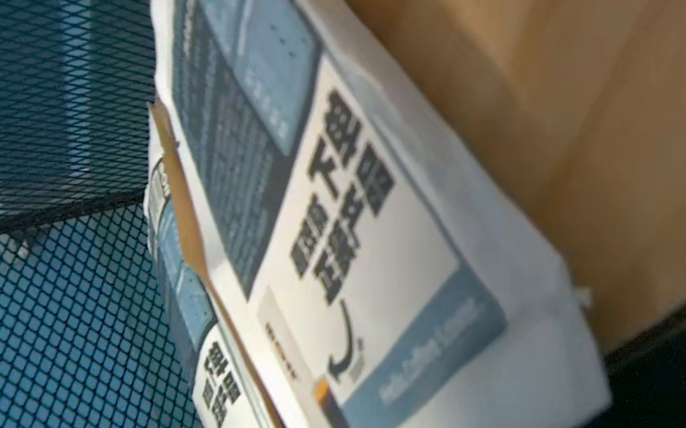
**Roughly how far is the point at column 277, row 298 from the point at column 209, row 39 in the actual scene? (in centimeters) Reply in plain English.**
Taking depth into account, the point at column 277, row 298 and the point at column 209, row 39 are 4.8 cm apart.

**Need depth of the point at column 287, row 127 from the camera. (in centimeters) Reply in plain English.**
Seen from the camera, the point at column 287, row 127 lies at a depth of 9.2 cm.

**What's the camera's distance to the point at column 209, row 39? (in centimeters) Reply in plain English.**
Relative to the camera, the point at column 209, row 39 sits at a depth of 11.0 cm.

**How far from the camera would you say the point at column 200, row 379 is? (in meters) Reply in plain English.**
Relative to the camera, the point at column 200, row 379 sits at a depth of 0.184 m.

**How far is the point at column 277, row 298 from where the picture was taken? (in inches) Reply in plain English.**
Measured from the camera, the point at column 277, row 298 is 4.5 in away.

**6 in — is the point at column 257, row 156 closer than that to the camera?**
yes

